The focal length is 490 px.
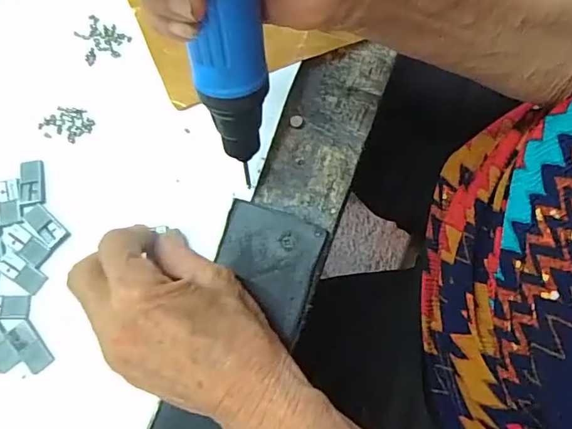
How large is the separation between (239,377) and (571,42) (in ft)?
0.79

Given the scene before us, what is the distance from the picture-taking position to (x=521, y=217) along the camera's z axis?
269mm

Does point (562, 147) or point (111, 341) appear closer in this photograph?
point (111, 341)

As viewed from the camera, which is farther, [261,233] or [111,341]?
[261,233]

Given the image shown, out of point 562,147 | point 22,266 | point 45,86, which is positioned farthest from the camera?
point 45,86

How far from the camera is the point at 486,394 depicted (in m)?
0.30

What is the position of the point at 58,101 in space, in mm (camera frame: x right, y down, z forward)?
(-145, -72, 318)

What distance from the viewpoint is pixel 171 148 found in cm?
30.1

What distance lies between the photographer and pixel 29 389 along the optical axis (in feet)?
0.88

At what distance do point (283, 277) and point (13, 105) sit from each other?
207mm

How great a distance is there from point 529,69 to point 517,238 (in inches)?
3.67

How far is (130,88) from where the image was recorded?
12.40 inches

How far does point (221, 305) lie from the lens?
8.67 inches

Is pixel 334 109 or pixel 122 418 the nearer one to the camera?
pixel 122 418

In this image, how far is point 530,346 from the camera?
23.6 cm

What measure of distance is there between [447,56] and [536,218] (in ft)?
0.32

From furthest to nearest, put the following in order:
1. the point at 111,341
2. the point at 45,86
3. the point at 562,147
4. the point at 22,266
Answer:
1. the point at 45,86
2. the point at 22,266
3. the point at 562,147
4. the point at 111,341

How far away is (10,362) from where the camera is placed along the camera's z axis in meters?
0.27

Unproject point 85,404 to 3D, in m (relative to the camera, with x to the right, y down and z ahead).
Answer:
(-0.104, 0.099, 0.259)

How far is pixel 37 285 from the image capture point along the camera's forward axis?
0.926 ft

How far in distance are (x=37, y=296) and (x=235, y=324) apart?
0.440 feet

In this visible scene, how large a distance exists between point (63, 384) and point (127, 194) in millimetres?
110

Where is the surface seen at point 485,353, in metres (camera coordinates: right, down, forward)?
(0.123, 0.086, 0.294)
